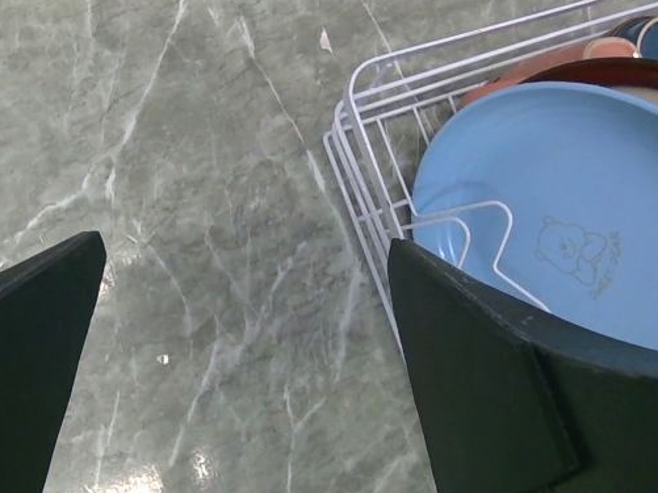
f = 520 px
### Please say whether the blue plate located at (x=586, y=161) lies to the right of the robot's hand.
yes

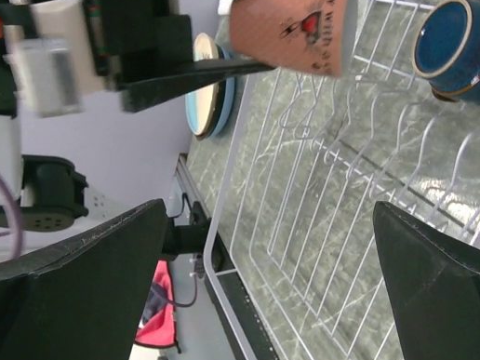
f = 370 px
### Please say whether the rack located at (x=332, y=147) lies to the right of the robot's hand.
yes

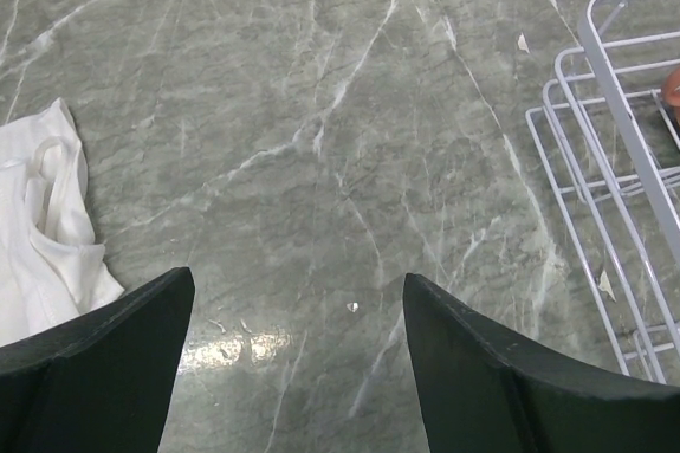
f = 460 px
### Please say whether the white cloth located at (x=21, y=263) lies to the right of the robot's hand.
no

